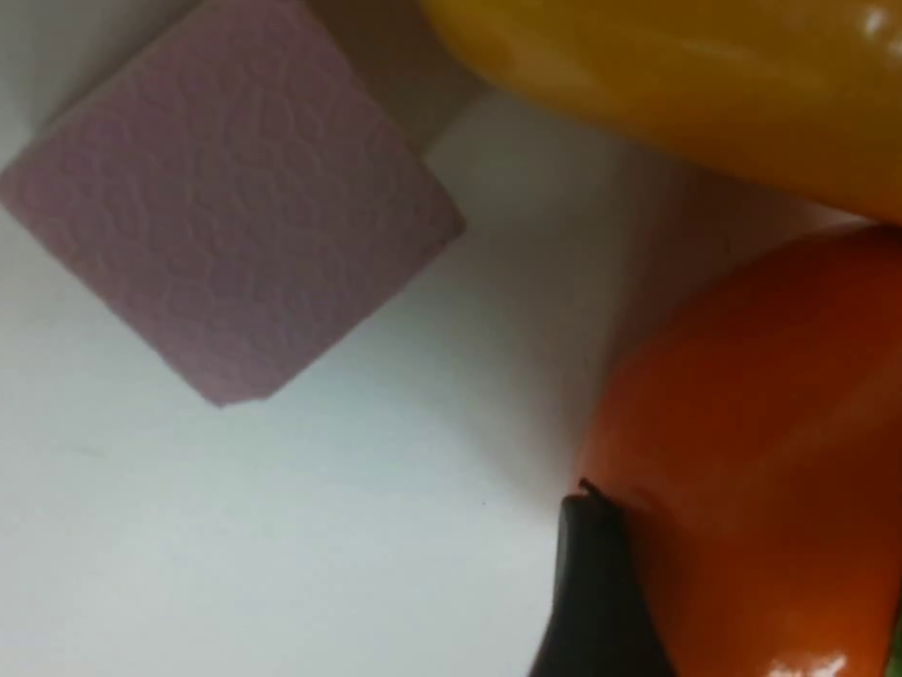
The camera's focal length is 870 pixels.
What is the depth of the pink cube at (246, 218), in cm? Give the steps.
Real span ~ 3.4 cm
Edges: (123, 68), (344, 336)
Span in pixels = sqrt((344 - 123)**2 + (336 - 68)**2) = 347 px
Distance = focal length * real span / span in pixels = 870 * 3.4 / 347 = 8.5 cm
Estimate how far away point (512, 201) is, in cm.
13.4
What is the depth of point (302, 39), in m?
0.085
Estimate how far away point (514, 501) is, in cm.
15.7
